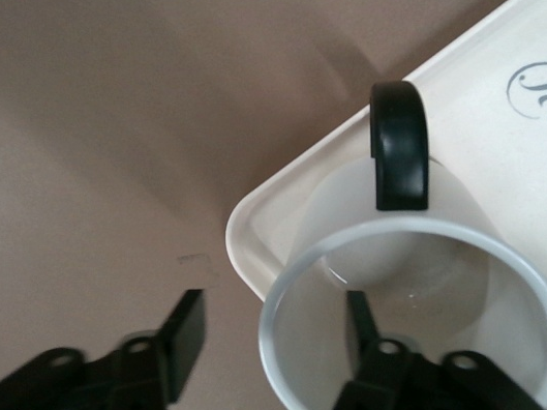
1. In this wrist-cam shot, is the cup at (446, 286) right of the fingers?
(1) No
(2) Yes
2
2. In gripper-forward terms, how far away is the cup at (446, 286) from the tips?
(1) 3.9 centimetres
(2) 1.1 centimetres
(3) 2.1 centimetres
1
